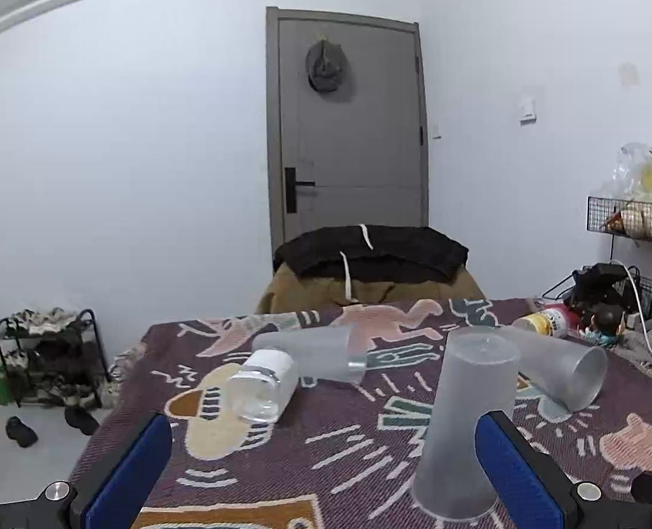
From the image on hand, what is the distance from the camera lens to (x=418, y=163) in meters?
2.00

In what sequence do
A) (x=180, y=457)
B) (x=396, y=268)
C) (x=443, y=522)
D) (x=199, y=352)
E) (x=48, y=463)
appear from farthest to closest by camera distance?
(x=48, y=463) → (x=396, y=268) → (x=199, y=352) → (x=180, y=457) → (x=443, y=522)

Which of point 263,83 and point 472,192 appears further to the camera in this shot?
point 263,83

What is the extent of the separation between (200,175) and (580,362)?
1784 millimetres

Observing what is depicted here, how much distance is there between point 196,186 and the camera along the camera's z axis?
175.3 cm

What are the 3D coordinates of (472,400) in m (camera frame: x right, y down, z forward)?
(0.102, 0.092, 0.224)

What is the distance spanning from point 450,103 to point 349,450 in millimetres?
1805

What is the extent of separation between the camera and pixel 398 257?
0.92 m

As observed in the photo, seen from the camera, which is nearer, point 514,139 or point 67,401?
point 514,139

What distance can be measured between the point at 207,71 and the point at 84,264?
47.92 inches

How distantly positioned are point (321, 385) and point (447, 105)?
171.8 cm

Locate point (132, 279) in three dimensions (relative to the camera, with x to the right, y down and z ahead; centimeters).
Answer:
(-103.0, 5.8, 174.9)

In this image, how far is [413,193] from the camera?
79.62 inches

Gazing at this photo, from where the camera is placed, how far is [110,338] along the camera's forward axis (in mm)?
1763

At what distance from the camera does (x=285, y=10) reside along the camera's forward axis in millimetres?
1665

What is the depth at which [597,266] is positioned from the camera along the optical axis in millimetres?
600

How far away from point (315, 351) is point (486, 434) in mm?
376

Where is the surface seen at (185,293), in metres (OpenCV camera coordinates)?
(-0.747, 0.144, 1.829)

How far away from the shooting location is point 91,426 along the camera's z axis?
4.464ft

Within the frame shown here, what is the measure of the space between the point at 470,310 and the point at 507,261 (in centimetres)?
82.9

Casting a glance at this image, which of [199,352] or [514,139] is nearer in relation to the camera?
[199,352]

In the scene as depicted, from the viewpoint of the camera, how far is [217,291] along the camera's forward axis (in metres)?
1.87

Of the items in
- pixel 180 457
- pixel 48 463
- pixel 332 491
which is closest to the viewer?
pixel 332 491
